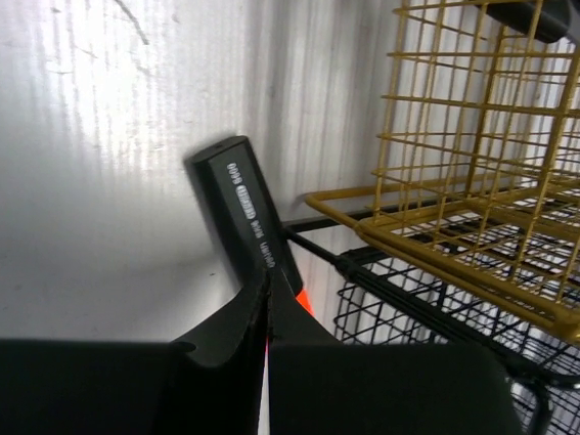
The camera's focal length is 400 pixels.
The surface at x=390, y=46 and the surface at x=453, y=392 sit about 18 centimetres from each other.
The distance from the surface at x=362, y=199 to the surface at x=33, y=290 is 15 centimetres.
Along the camera's viewing axis, the surface at x=166, y=51 is 13 centimetres out.
The distance between the lens and the surface at x=390, y=46 is 19 centimetres.
